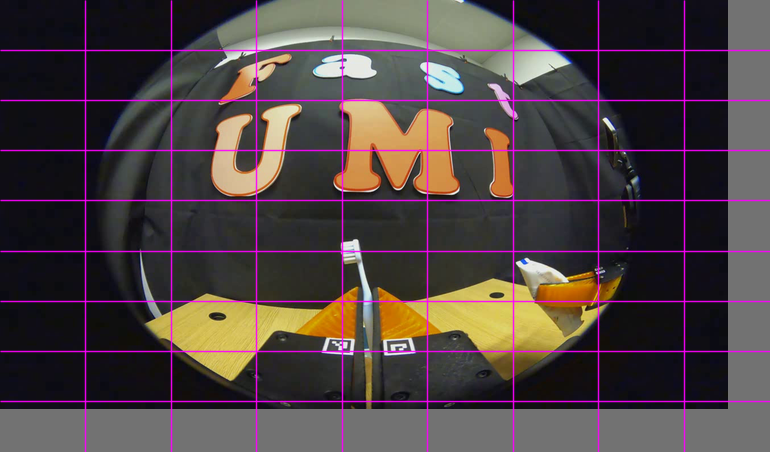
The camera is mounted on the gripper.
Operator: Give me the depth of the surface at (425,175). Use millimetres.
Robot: 498 mm.
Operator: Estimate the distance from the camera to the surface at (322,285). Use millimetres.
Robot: The surface at (322,285) sits about 464 mm away.
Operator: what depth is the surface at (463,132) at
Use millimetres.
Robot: Depth: 527 mm.
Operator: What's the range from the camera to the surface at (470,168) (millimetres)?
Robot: The camera is 521 mm from the surface at (470,168).
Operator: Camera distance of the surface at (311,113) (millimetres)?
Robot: Close to 473 mm.
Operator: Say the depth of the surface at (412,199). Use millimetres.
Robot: 498 mm.
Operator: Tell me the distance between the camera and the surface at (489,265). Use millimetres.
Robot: The depth is 540 mm.
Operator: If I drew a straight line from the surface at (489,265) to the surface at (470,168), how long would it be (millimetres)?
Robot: It's about 416 mm.
